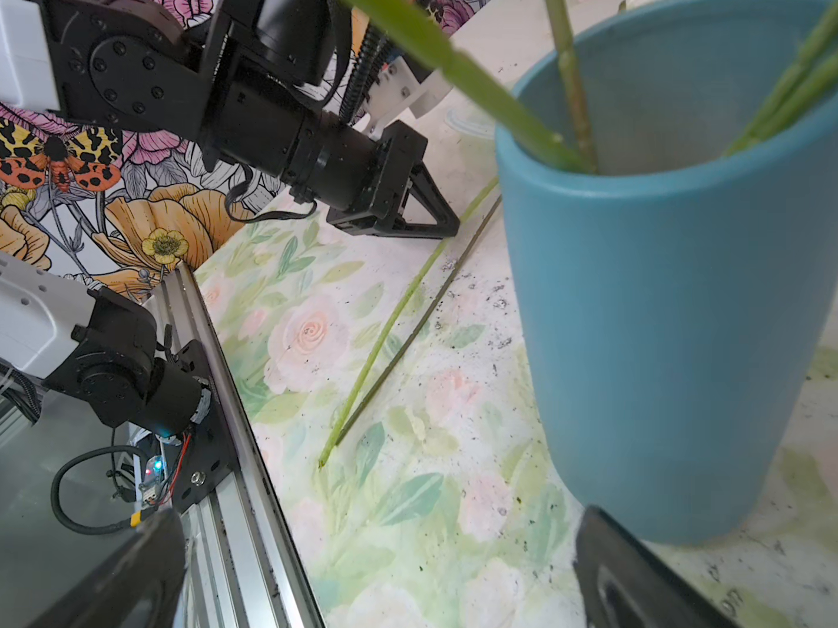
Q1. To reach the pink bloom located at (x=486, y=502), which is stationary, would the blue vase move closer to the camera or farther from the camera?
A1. farther

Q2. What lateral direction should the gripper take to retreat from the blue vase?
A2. left

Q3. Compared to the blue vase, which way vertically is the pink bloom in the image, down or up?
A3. down

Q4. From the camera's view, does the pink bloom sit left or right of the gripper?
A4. right

